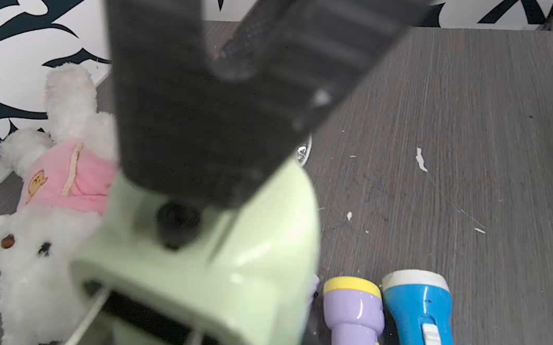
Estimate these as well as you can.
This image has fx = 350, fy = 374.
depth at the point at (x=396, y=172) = 45.3 cm
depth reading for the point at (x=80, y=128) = 39.9 cm
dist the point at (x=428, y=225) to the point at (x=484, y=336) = 9.9 cm
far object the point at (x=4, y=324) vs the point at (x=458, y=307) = the point at (x=458, y=307)
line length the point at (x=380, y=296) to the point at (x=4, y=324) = 32.1 cm
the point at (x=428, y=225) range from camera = 40.9 cm
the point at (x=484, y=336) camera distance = 34.3 cm
